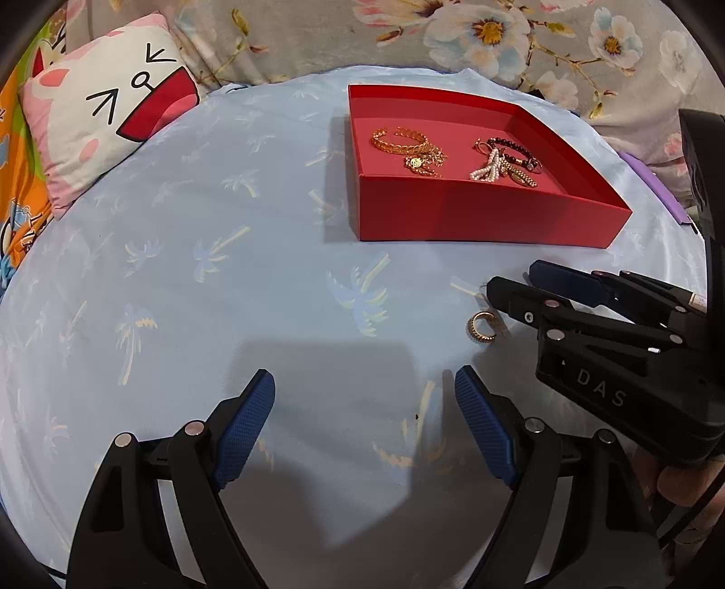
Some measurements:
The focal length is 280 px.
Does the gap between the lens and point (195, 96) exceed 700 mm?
no

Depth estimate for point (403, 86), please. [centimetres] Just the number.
27.4

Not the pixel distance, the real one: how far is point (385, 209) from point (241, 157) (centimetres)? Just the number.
19.8

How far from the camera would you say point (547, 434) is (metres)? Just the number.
0.063

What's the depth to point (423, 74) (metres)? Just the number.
0.409

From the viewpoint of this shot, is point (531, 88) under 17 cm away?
no

